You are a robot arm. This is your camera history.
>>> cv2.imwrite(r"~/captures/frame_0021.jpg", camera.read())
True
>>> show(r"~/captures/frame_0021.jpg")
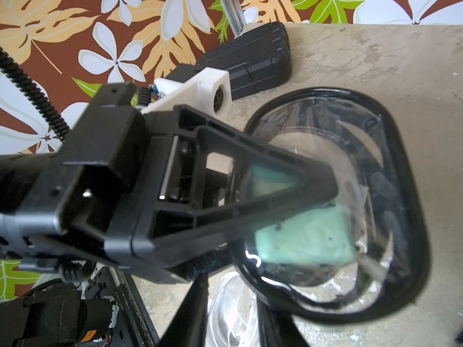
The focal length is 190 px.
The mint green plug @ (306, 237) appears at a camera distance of eight centimetres.
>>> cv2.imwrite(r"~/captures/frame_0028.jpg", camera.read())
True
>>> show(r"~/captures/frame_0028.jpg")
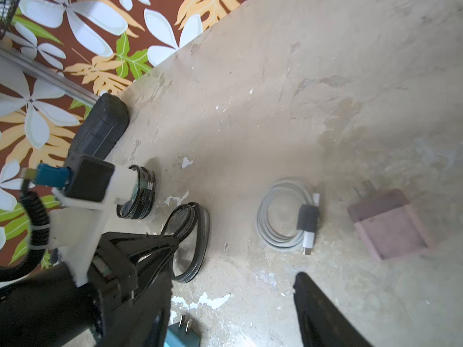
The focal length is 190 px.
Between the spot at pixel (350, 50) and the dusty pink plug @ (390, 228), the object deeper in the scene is the spot at pixel (350, 50).
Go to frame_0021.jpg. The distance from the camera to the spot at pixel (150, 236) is six centimetres.
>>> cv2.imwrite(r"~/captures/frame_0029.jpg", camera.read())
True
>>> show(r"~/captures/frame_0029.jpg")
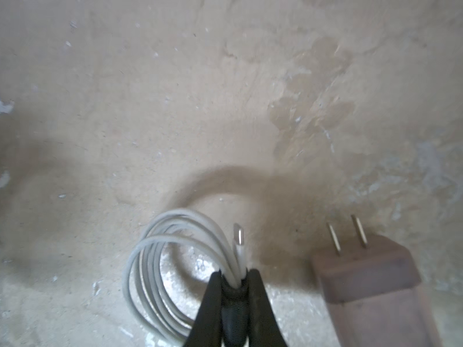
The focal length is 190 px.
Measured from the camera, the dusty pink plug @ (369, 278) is nine centimetres away.
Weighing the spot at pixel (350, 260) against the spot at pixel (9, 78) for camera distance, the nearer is the spot at pixel (350, 260).
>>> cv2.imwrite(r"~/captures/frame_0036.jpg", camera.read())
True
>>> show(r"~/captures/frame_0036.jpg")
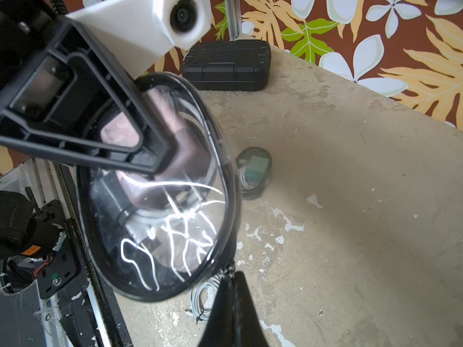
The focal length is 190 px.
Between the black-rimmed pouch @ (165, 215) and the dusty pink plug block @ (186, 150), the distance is three centimetres.
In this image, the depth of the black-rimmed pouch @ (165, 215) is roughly nine centimetres.
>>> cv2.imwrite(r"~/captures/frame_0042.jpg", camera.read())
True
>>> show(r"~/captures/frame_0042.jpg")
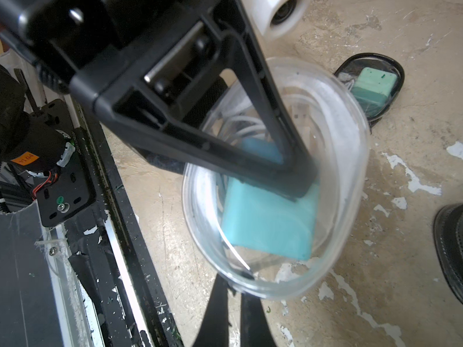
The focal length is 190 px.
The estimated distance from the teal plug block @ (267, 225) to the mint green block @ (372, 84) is twenty-six centimetres.
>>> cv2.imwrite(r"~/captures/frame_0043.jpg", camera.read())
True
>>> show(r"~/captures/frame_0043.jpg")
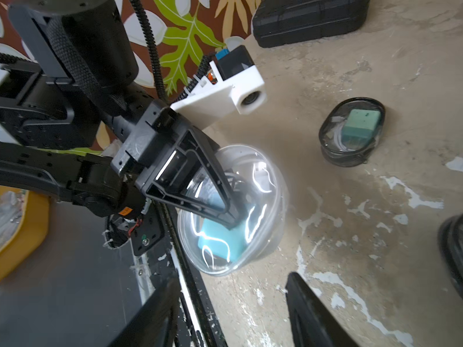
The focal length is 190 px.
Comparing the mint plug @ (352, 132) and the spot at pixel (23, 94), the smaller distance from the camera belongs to the spot at pixel (23, 94).
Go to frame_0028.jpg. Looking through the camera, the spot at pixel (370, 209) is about sixteen centimetres away.
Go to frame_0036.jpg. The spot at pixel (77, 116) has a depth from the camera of ten centimetres.
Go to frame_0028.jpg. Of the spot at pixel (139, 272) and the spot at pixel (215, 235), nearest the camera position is the spot at pixel (139, 272).
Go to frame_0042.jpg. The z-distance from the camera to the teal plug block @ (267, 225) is eight centimetres.
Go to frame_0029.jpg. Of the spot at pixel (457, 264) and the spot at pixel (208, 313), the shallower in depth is the spot at pixel (208, 313).
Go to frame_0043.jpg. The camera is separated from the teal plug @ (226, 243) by sixteen centimetres.
